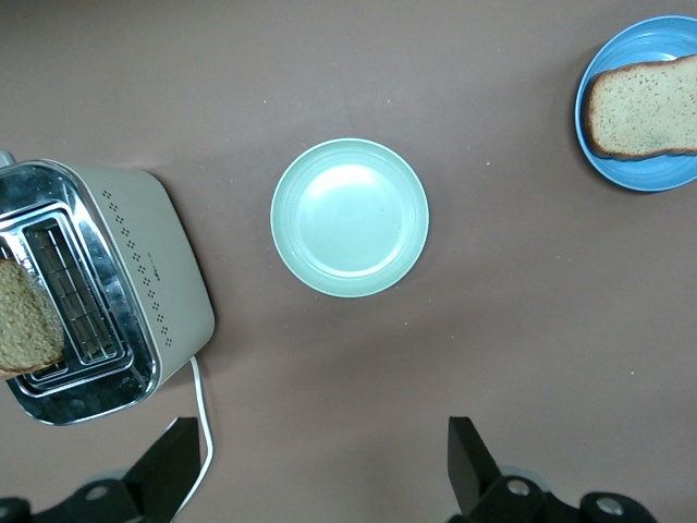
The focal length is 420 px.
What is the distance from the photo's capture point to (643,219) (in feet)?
1.786

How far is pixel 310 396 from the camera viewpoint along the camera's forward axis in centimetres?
59.6

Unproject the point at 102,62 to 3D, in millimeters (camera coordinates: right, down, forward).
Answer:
(-314, -257, 527)

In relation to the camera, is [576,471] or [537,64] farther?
[576,471]

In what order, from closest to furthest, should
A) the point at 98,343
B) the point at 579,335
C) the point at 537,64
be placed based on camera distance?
1. the point at 98,343
2. the point at 537,64
3. the point at 579,335

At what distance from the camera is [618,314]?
56.6 centimetres

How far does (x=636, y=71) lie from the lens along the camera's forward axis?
49.2cm

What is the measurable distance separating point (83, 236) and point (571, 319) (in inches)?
22.89

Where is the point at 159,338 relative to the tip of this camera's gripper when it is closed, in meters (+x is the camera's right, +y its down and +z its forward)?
(-0.181, 0.010, 0.254)

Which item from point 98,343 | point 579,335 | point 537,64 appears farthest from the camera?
point 579,335

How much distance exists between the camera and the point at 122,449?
24.25 inches

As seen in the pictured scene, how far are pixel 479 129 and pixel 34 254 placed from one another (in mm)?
504

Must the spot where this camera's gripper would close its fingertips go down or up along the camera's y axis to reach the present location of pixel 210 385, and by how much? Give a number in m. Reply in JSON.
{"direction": "down", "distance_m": 0.106}

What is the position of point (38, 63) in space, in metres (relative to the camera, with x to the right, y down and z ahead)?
(-0.396, -0.256, 0.529)

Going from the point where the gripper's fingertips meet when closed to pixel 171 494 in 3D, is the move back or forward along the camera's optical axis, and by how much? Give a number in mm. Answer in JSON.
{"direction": "back", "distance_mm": 36}

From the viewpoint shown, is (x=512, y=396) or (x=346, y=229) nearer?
(x=346, y=229)

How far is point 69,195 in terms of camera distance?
375 mm

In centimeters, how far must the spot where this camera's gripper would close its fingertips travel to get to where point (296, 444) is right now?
49.1

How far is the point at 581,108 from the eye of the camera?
1.680 ft

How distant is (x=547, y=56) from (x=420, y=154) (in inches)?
7.59

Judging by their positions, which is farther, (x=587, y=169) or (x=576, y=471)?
(x=576, y=471)

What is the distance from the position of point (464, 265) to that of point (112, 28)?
0.536 m

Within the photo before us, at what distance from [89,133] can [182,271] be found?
0.228 meters

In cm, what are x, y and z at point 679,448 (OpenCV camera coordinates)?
(46.5, 25.9, 59.6)

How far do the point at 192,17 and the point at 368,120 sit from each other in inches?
9.87

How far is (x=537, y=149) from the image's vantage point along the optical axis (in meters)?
0.533

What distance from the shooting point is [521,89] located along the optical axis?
52.2 centimetres
